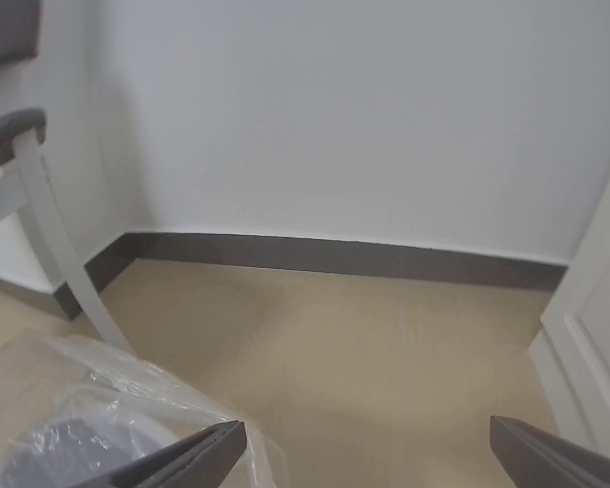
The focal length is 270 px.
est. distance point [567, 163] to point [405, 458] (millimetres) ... 626
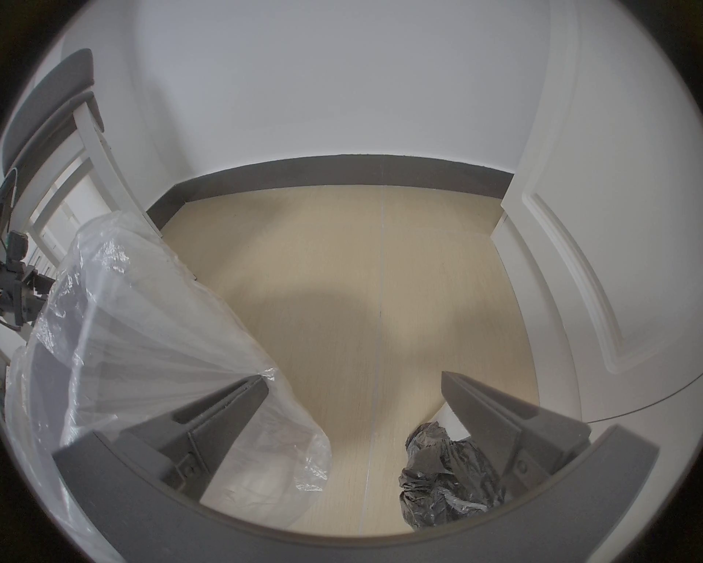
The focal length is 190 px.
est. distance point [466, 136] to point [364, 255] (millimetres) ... 425
